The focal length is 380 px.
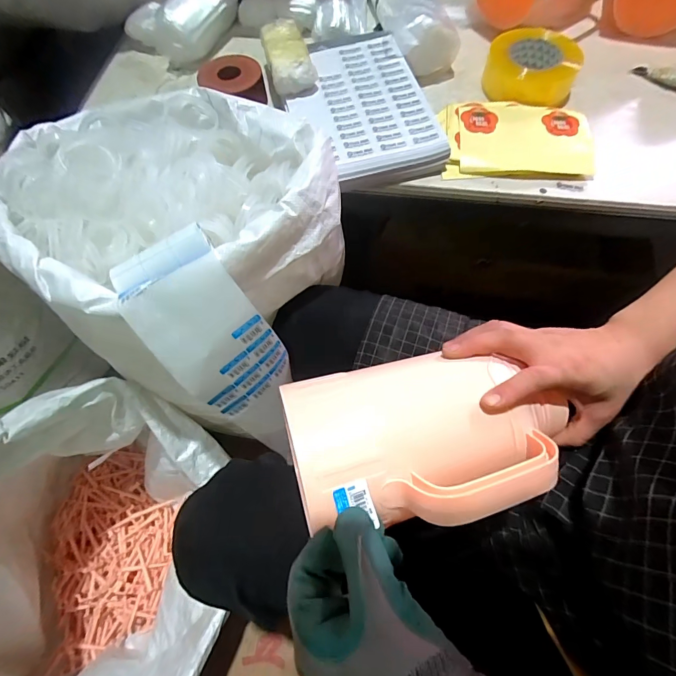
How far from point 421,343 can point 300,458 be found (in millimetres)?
248

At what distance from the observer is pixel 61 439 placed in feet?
2.08

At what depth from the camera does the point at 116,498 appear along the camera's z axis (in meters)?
0.90

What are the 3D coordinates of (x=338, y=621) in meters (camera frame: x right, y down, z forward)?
(0.001, 0.166, 0.223)

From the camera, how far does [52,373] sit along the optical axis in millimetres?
845

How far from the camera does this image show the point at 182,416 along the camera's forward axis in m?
0.63

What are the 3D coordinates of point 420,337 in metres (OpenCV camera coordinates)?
(0.102, -0.001, 0.465)

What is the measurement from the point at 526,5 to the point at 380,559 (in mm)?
980

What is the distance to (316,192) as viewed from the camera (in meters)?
0.42

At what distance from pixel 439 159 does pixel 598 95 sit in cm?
31.3

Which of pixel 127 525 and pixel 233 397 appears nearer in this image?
pixel 233 397

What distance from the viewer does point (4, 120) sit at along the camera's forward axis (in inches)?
26.38

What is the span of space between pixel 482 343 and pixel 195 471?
1.703 ft

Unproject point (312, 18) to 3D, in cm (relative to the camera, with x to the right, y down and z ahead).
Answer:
(-4.7, -59.0, 69.8)

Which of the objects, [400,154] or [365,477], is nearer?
[365,477]

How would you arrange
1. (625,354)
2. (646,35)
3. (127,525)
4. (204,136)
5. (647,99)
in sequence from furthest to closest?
(127,525) > (646,35) > (647,99) > (204,136) > (625,354)

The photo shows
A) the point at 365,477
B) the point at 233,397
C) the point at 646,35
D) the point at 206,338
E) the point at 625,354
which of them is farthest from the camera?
the point at 646,35

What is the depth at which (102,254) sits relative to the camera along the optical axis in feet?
1.52

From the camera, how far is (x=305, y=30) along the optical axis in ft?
2.36

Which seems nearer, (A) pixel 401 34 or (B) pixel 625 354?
(B) pixel 625 354

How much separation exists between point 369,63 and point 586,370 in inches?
23.00

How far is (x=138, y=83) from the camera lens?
0.67 metres

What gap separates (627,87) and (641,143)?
5.46 inches
